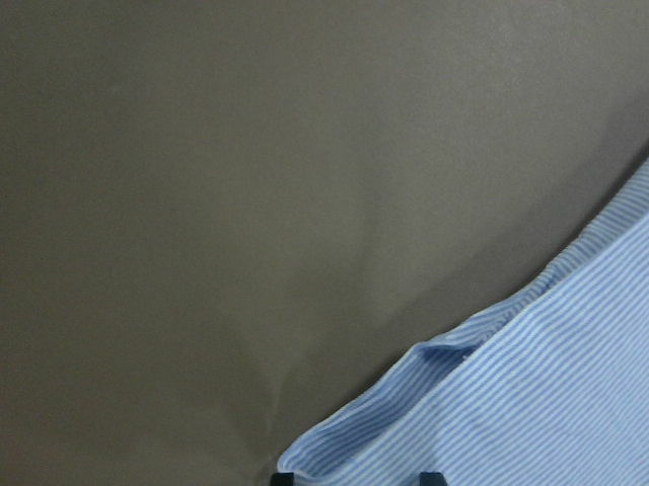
distance from camera to point (219,465)?
=> 16.3 centimetres
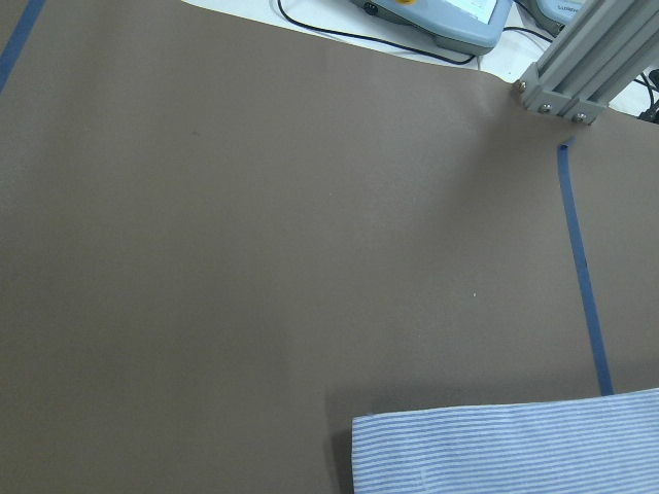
distance from camera to point (386,269)?
=> 30.0 centimetres
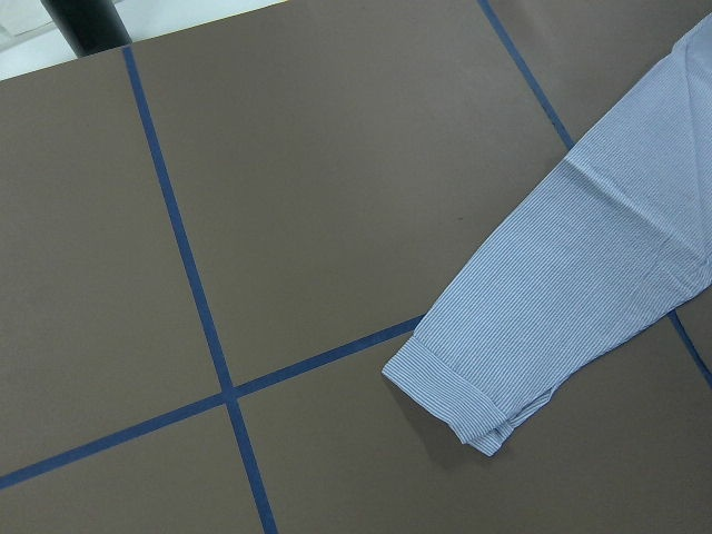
distance from camera to point (589,302)?
=> 47.9 centimetres
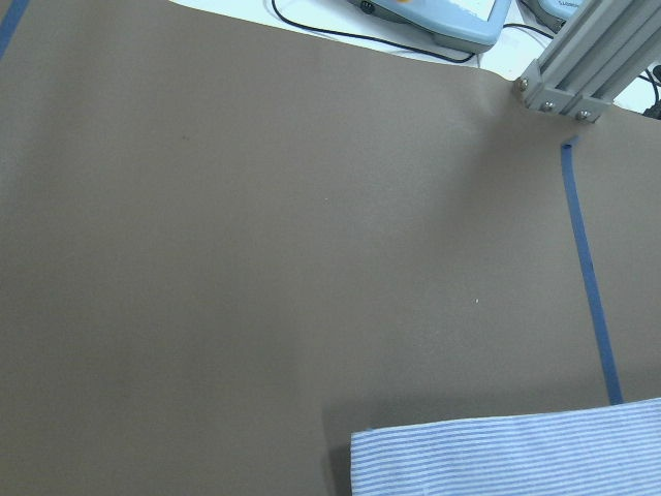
distance from camera to point (132,67)?
=> 31.2 centimetres
